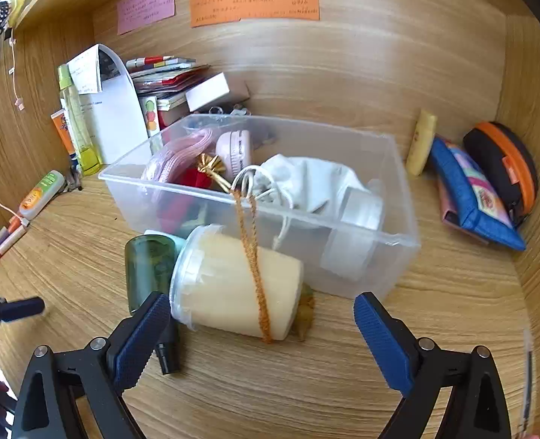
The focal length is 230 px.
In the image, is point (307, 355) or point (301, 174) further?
point (301, 174)

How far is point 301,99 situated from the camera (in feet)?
1.089

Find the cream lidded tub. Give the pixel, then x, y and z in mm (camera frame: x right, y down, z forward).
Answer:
(235, 286), at (-17, 33, 112)

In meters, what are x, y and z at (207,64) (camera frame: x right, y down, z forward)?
(-0.102, -0.263, 0.318)

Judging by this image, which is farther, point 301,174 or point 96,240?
point 96,240

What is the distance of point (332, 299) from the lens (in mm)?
165

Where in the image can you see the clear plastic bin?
(370, 252)

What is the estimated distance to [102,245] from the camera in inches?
8.00

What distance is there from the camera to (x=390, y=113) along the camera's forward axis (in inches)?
11.92

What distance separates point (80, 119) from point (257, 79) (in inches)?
12.27

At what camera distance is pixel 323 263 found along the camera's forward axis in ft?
0.467

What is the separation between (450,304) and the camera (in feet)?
0.495

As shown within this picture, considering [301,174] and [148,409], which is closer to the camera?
[148,409]

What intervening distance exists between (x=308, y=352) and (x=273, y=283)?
0.209 ft

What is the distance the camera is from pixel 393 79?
0.266 meters

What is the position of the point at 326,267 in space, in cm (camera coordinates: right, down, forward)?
(3.7, 3.1, 14.5)

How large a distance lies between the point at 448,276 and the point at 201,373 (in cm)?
23.1

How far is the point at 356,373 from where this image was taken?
12.1cm

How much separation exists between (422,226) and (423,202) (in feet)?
0.176
